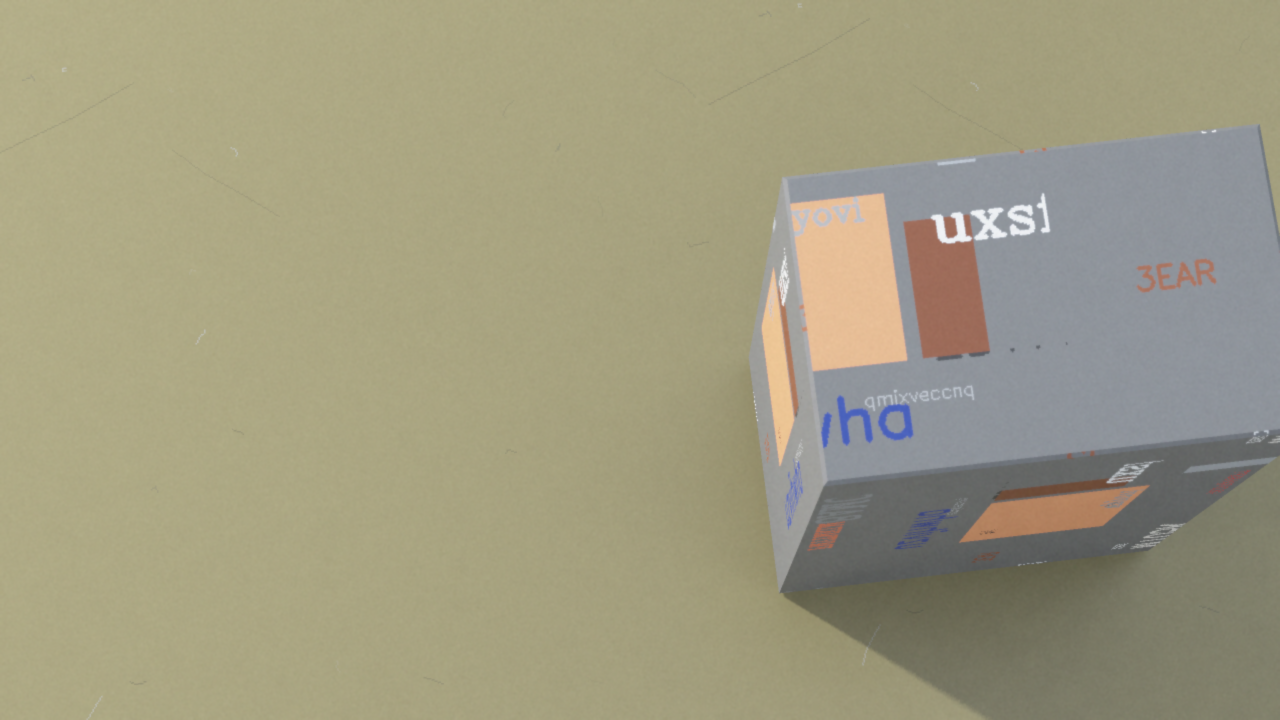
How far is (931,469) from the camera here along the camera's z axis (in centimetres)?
45.3

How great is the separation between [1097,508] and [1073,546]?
0.194ft

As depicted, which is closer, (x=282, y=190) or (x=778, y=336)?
(x=778, y=336)

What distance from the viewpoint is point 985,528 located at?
0.534m

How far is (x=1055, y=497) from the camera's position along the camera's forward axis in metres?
0.501

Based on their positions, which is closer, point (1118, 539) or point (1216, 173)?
point (1216, 173)

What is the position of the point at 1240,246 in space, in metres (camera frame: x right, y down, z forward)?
(0.112, -0.021, 0.463)

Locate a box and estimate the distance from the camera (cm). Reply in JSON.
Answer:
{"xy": [1015, 354], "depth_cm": 45.8}

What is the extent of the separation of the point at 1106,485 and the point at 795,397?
2.53 inches

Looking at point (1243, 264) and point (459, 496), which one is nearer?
point (1243, 264)

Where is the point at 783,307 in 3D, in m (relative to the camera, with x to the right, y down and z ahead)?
(0.029, -0.011, 0.497)

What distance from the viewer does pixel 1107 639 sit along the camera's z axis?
0.602 meters

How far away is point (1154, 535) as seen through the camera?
57.9 centimetres

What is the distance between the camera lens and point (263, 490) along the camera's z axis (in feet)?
2.003

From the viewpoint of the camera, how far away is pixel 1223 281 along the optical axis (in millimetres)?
461

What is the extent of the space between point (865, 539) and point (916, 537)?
1.3 cm

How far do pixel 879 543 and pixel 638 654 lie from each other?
0.089 meters

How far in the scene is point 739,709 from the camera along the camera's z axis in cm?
59.8
